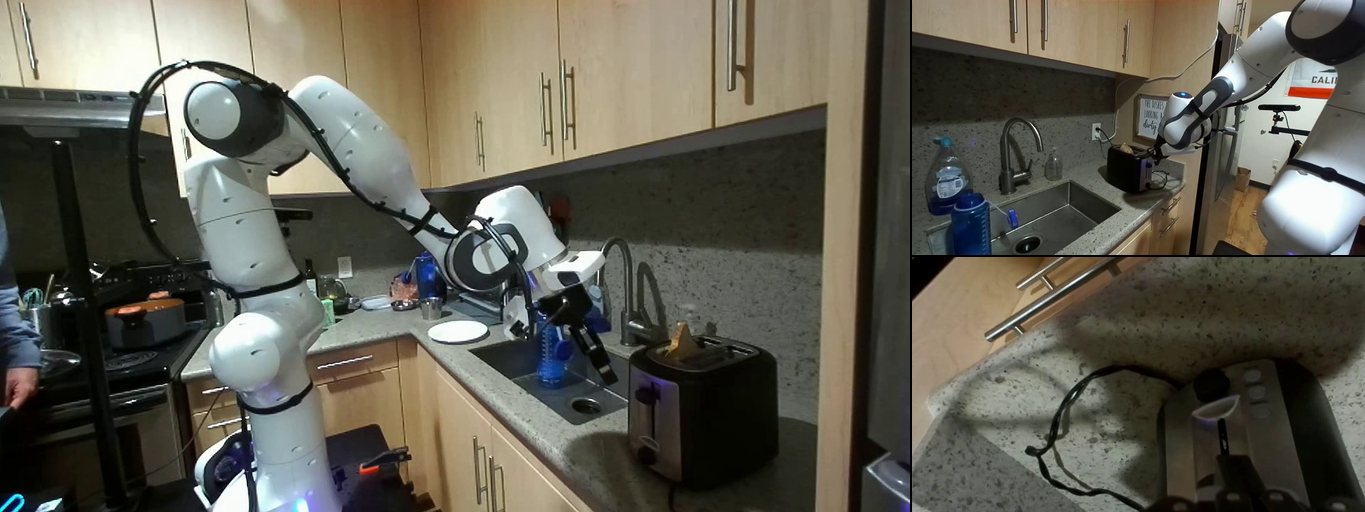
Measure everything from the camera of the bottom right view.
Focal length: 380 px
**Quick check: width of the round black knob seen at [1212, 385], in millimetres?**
29mm

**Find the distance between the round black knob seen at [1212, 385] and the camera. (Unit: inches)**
11.7in

